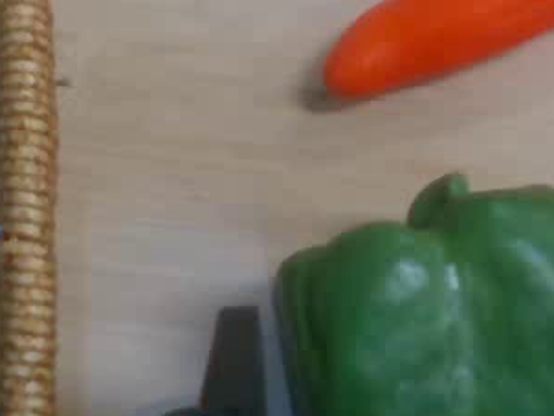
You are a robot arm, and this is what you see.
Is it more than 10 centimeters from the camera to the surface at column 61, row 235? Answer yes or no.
yes
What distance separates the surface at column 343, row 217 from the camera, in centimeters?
approximately 27.8 centimeters
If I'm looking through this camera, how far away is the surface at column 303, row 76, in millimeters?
approximately 285 millimeters
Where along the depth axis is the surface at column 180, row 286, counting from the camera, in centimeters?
approximately 27.3 centimeters
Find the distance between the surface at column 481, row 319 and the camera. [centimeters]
approximately 22.2 centimeters
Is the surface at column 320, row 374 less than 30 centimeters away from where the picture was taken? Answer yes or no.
yes
